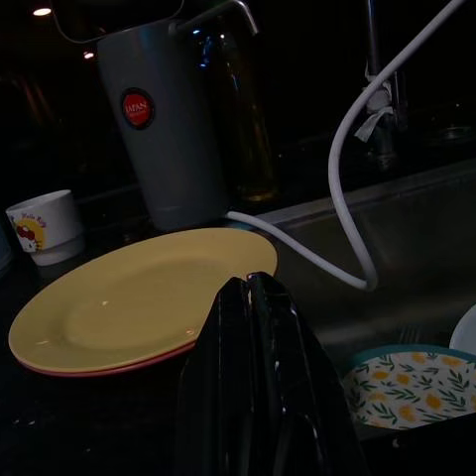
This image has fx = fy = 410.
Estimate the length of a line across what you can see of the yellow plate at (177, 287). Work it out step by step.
Actual size: about 20.5 cm
Opposite edges: (12, 351), (274, 250)
Size in the image = sqrt((274 - 12)^2 + (351 - 250)^2) = 281 px
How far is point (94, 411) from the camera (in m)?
0.24
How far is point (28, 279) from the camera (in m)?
0.51
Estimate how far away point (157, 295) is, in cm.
35.2
